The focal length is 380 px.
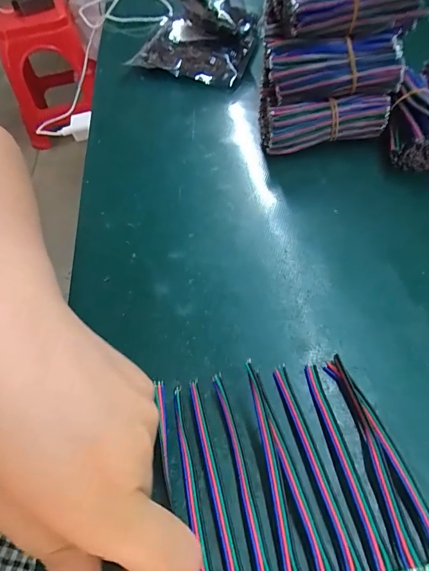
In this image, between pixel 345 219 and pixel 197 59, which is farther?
pixel 197 59

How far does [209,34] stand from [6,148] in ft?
1.048

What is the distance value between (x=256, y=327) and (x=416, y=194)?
17.6cm

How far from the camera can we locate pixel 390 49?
0.295m

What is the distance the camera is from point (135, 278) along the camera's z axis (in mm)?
265

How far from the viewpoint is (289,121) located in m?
0.317

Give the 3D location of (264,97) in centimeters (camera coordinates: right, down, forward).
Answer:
(4.5, -17.1, 34.6)

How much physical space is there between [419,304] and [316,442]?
0.111 meters

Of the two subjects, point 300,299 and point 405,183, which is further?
point 405,183

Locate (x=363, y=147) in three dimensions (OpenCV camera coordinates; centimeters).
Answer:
(13.0, -12.1, 33.2)

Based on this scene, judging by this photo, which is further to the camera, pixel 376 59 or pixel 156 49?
pixel 156 49

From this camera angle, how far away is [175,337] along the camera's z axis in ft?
0.778

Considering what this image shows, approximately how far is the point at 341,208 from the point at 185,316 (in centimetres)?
14.7

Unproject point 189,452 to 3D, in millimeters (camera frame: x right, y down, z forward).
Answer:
(-13, 87, 197)

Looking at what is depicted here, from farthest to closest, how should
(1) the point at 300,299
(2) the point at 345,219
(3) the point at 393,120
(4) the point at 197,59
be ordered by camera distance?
(4) the point at 197,59, (3) the point at 393,120, (2) the point at 345,219, (1) the point at 300,299

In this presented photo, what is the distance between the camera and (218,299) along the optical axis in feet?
0.807

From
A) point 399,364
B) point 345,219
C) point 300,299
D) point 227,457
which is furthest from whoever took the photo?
point 345,219

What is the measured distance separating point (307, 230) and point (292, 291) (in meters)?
0.057

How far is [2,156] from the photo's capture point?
24.0cm

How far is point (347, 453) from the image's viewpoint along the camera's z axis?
0.186 meters

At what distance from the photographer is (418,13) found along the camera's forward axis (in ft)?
0.991

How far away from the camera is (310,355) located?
219 millimetres

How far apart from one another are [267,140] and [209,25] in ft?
0.670
